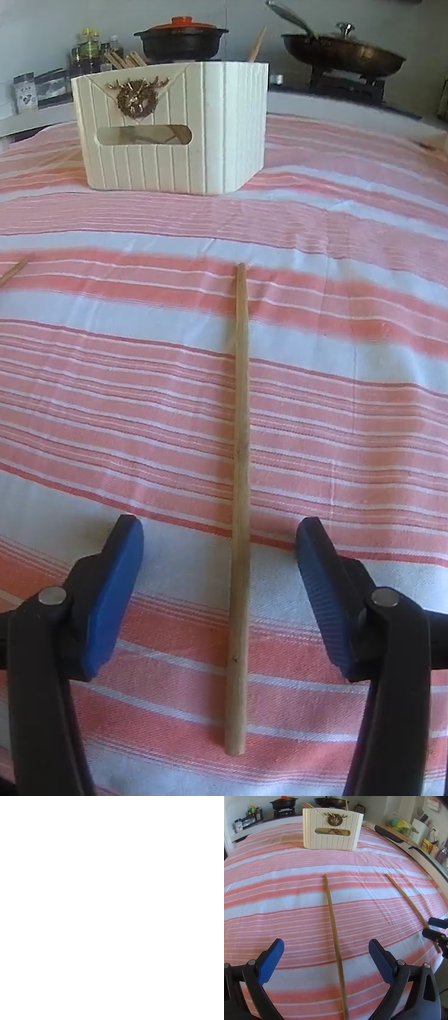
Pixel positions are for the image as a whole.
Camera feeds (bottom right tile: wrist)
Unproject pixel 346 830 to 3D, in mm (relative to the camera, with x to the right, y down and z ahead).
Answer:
(34, -208, 229)

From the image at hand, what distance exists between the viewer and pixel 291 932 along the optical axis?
0.126 metres

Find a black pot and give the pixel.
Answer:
(283, 802)

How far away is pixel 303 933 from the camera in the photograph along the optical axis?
0.420 feet

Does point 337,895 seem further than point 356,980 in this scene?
Yes

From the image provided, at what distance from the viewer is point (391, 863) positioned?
29.3 cm

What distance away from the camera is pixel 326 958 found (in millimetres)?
115

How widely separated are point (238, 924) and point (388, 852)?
511 millimetres

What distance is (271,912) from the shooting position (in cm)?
13.6

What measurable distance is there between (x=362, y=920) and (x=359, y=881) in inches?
3.48

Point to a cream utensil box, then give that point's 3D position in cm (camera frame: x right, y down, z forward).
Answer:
(332, 828), at (-0.3, -20.6, 22.2)

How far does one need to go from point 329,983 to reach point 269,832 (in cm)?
65.2

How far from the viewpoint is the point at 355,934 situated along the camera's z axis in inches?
5.46

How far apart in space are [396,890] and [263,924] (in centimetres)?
26.2

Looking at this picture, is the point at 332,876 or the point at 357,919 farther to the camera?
the point at 332,876

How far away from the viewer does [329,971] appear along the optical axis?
10.6 centimetres

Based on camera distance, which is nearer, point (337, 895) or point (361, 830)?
point (337, 895)

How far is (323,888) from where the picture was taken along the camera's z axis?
17.8cm

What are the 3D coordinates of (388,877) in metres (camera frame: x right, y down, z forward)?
(0.131, -0.074, 0.235)
